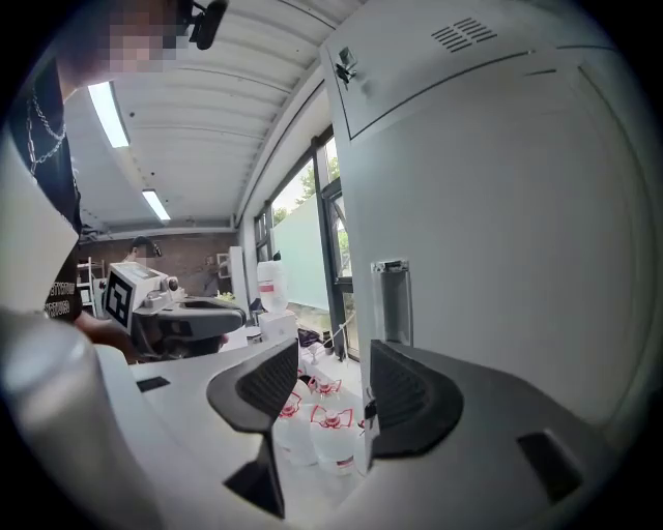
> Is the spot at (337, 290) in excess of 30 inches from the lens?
yes
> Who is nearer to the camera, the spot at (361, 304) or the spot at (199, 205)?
spot at (361, 304)
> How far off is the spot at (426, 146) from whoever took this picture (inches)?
4.7
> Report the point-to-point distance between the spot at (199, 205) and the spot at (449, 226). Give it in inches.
169.5
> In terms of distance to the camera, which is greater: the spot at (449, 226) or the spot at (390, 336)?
spot at (390, 336)
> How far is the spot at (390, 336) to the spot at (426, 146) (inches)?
8.2
